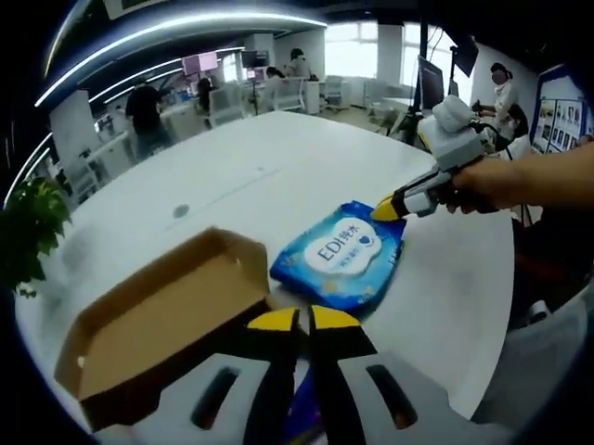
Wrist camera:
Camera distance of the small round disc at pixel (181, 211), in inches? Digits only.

13.9

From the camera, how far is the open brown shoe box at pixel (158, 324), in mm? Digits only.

165

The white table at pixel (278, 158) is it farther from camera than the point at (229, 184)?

yes

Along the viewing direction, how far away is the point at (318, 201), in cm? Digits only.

36.0

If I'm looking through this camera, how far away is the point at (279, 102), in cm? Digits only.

242.8

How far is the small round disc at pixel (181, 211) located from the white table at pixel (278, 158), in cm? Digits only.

28.3

